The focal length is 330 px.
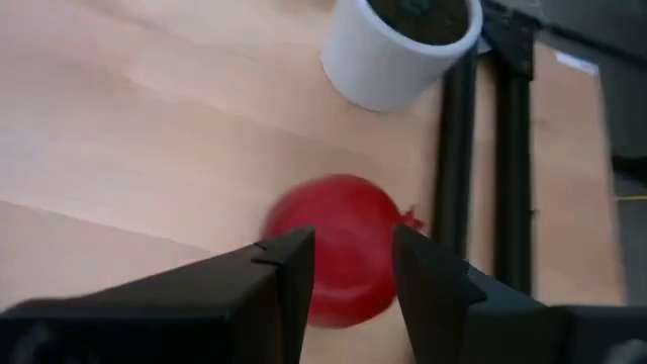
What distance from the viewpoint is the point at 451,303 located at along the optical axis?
0.062m

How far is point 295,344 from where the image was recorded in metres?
0.075

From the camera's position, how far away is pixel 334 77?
9.24 inches

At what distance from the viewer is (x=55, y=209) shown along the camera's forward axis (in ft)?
0.608

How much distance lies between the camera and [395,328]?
19.7 centimetres

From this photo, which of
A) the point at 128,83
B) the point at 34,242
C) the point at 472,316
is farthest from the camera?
the point at 128,83

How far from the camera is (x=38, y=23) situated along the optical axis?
0.220 meters

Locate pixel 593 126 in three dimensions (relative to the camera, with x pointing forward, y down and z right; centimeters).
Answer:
(27.2, -4.5, 22.6)

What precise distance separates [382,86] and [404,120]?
3.1 centimetres

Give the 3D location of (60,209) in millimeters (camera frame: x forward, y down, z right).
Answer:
(186, 16, -151)

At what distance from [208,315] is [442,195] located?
20.6 centimetres

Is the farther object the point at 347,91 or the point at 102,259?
the point at 347,91

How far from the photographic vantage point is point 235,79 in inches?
8.99

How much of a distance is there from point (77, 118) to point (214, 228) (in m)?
0.113

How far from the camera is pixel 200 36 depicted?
23.6 centimetres

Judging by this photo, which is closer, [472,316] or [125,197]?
[472,316]

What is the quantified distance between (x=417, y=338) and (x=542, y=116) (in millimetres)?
262

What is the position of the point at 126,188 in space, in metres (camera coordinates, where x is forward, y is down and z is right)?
(0.196, 0.005, -0.119)

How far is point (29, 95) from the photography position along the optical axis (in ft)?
0.669

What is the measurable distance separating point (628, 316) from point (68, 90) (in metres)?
0.274

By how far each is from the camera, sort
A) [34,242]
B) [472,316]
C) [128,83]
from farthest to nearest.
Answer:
[128,83] → [34,242] → [472,316]

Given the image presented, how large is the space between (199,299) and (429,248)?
6.0cm

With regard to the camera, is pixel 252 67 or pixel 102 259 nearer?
pixel 102 259
